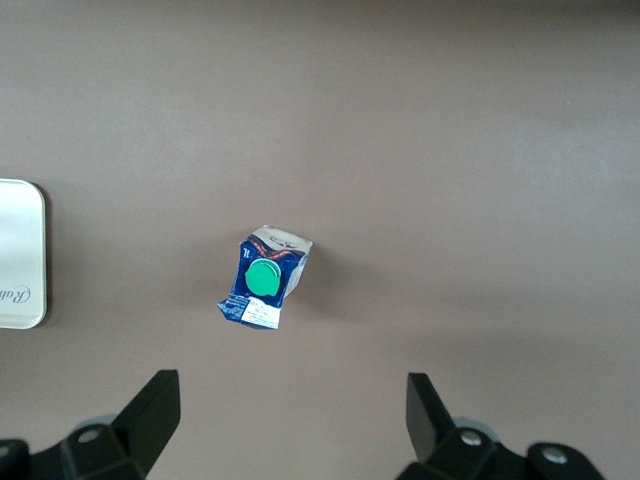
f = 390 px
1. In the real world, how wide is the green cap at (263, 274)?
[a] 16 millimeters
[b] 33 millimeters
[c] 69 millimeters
b
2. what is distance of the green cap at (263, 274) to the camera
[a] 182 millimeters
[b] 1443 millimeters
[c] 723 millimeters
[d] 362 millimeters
d
